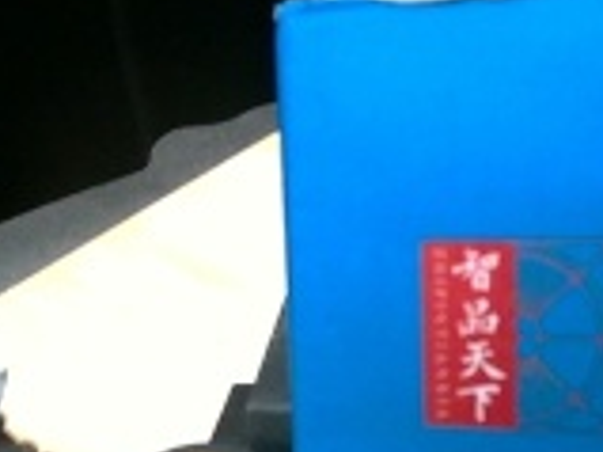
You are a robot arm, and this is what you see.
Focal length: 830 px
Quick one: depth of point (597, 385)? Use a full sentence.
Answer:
Point (597, 385) has a depth from the camera of 61 mm.
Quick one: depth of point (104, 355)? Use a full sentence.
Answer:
Point (104, 355) has a depth from the camera of 525 mm.
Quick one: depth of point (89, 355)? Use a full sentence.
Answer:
Point (89, 355) has a depth from the camera of 527 mm.
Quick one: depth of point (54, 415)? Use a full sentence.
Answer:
Point (54, 415) has a depth from the camera of 489 mm.
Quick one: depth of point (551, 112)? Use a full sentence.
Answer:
Point (551, 112) has a depth from the camera of 61 mm.
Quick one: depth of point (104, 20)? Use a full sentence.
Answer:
Point (104, 20) has a depth from the camera of 1568 mm.
